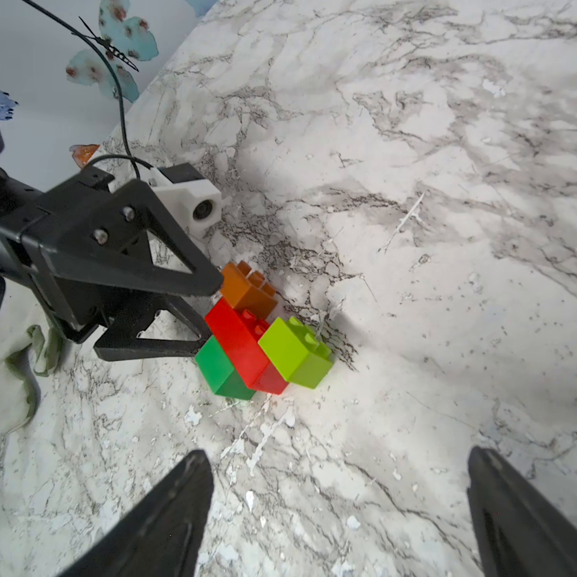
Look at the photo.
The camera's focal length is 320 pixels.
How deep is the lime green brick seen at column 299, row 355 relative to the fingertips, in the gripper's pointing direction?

75 mm.

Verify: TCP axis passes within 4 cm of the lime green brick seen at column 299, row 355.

Yes.

